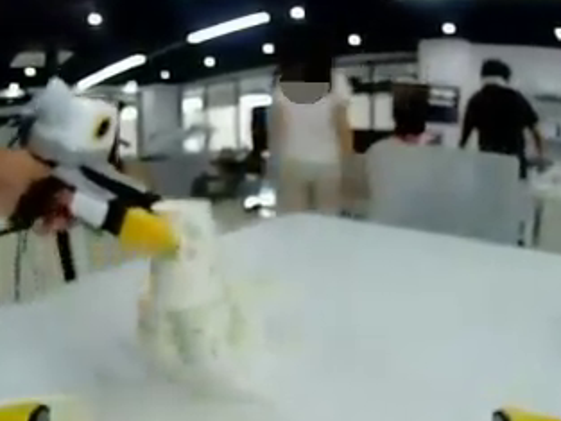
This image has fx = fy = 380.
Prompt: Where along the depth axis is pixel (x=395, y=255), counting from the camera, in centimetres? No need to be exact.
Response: Approximately 86 cm.

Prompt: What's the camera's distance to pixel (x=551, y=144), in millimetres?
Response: About 3760 mm from the camera.

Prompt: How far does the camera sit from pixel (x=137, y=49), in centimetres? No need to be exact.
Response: It's about 506 cm away.

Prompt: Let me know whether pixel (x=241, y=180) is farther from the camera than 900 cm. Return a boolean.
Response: false

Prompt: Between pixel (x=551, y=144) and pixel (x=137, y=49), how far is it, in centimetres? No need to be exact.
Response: Looks like 579 cm.

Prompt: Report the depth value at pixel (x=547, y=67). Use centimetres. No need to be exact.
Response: 365 cm, roughly.

